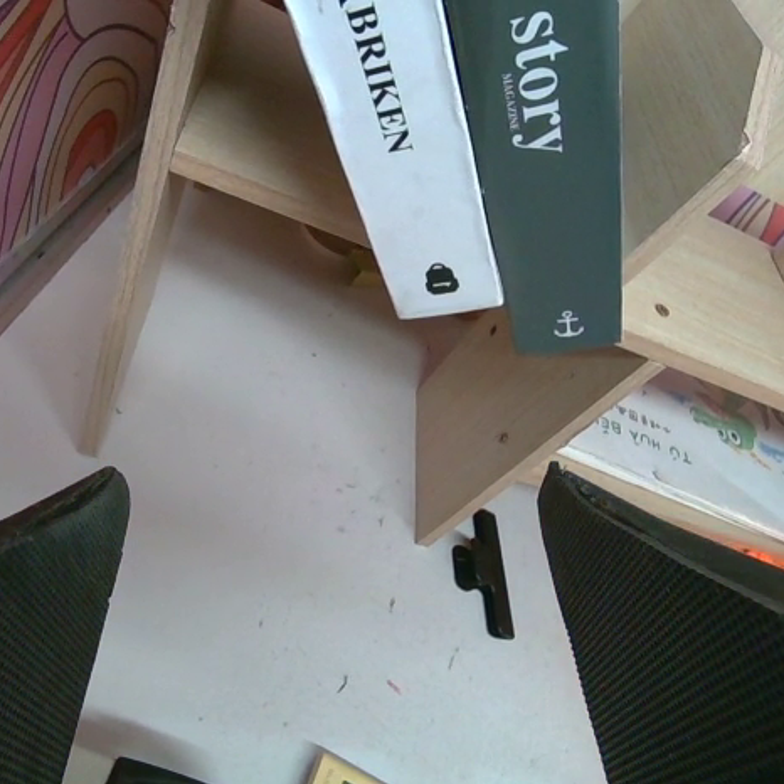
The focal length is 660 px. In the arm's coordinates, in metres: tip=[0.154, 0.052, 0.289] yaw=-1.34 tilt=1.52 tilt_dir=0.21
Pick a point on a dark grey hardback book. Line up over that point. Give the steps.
Dark grey hardback book: pixel (535, 59)
Spot straight below the gripper: (130, 722)
Offset right in the image ≈ 0.027 m
Offset up in the image ≈ 0.094 m
Image right, in the arm's axes = (cos(yaw), sin(yaw)) = (cos(-1.34), sin(-1.34)) = (0.229, -0.973)
Image up, in the arm's axes = (-sin(yaw), cos(yaw)) = (0.973, 0.229)
Move = offset right · image right + offset up · image up = 0.027 · (0.229, -0.973) + 0.094 · (0.973, 0.229) = (0.098, -0.005) m
Goal = tip + move = (0.154, 0.052) + (0.098, -0.005) = (0.252, 0.047) m
Length of the move = √(0.098² + (-0.005)²) = 0.098 m
Lined up before the move (within 0.02 m)? 0.098 ≥ 0.02, so no
